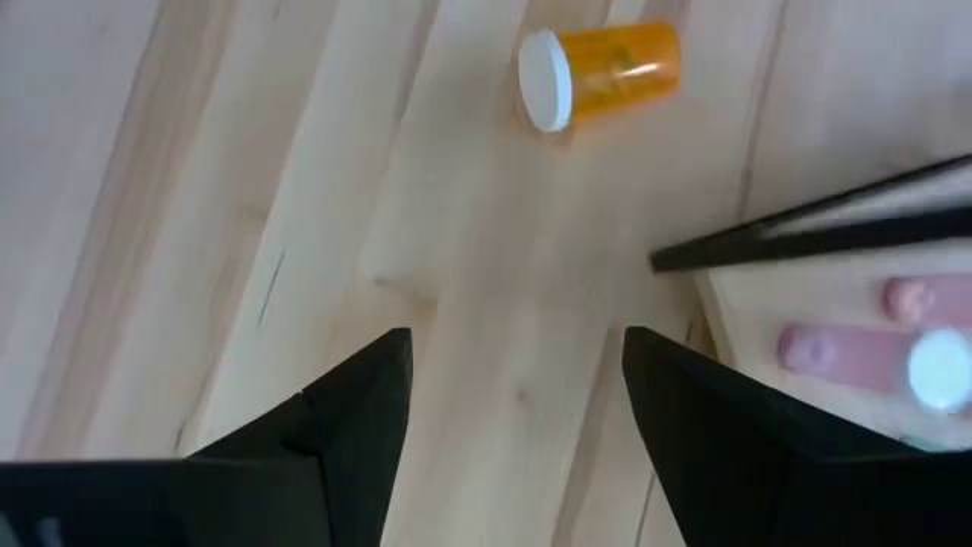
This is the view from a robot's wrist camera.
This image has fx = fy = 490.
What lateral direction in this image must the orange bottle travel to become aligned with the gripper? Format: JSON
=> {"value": "left"}
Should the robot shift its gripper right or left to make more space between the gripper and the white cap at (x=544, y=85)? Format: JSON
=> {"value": "left"}
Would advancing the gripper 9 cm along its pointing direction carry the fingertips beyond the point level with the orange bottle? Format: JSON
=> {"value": false}
